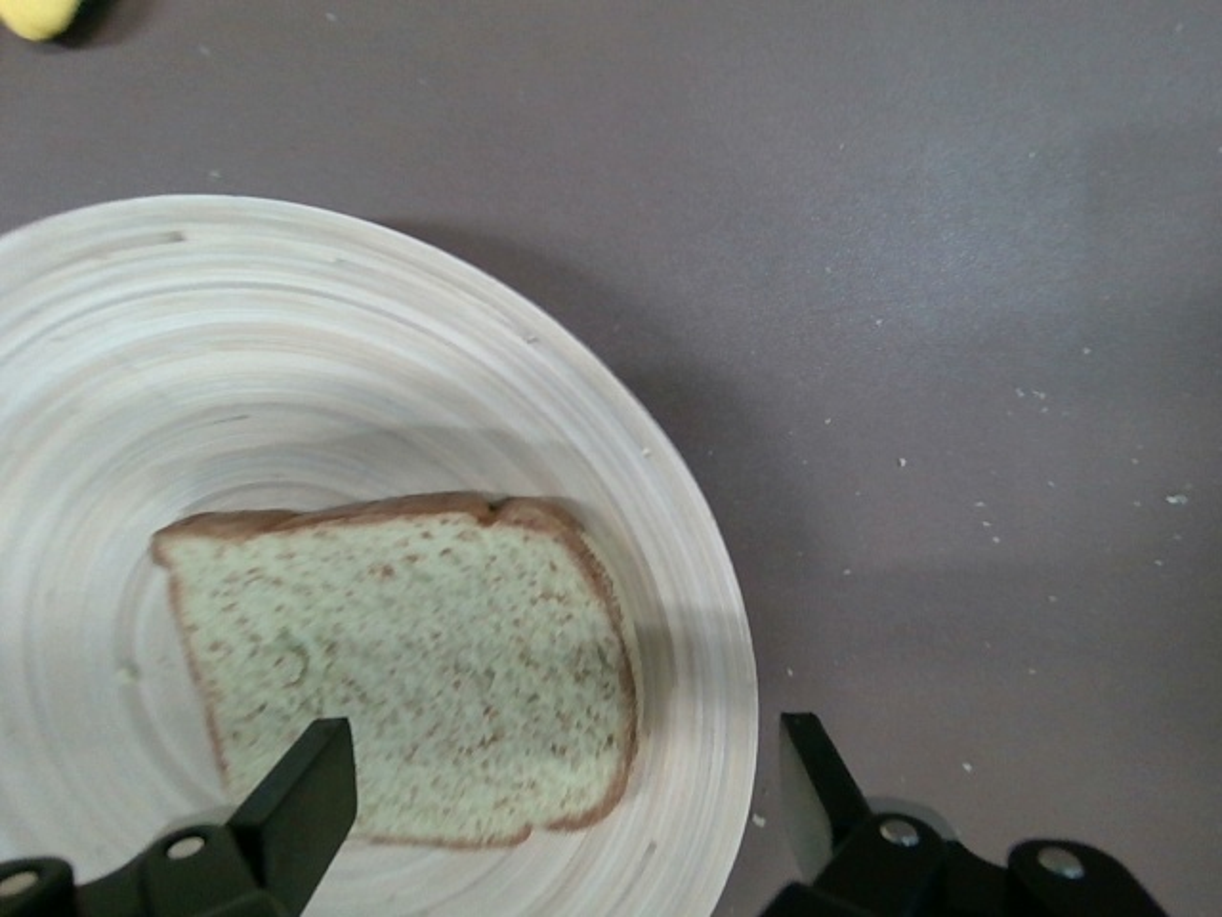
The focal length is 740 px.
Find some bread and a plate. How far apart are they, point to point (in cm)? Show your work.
Bread: at (451, 621), depth ≈ 21.9 cm
Plate: at (210, 352), depth ≈ 21.2 cm
Offset across the image ≈ 10.4 cm
Depth offset = 21.9 − 21.2 = 0.7 cm
Straight-line distance = √(offset across the image² + depth offset²) = √(10.4² + 0.7²) = 10.4 cm
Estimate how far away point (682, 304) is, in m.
0.228
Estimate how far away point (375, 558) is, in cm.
21.9
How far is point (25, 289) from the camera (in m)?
0.198
